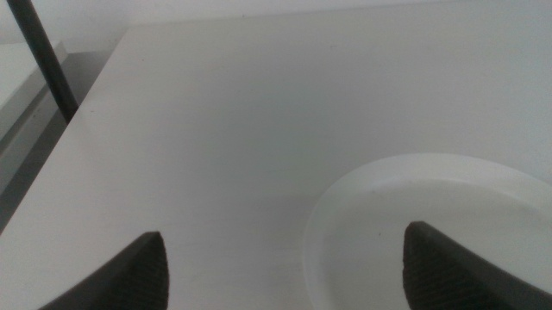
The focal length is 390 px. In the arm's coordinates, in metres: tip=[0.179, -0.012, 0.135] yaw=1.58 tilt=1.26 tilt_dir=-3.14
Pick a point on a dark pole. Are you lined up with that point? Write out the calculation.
Dark pole: at (58, 89)
Spot straight below the gripper: below the image
Gap right in the image ≈ -0.222 m
Gap up in the image ≈ 0.280 m
Image right, in the arm's axes = (cos(yaw), sin(yaw)) = (cos(1.58), sin(1.58)) = (-0.009, 1.000)
Image up, in the arm's axes = (-sin(yaw), cos(yaw)) = (-1.000, -0.009)
Move = gap right × image right + gap up × image up = -0.222 × (-0.009, 1.000) + 0.280 × (-1.000, -0.009) = (-0.278, -0.225) m
Goal = tip + move = (0.179, -0.012) + (-0.278, -0.225) = (-0.099, -0.237) m
Length of the move = √((-0.278)² + (-0.225)²) = 0.358 m
Lined up (within 0.02 m)? 0.358 ≥ 0.02, so no
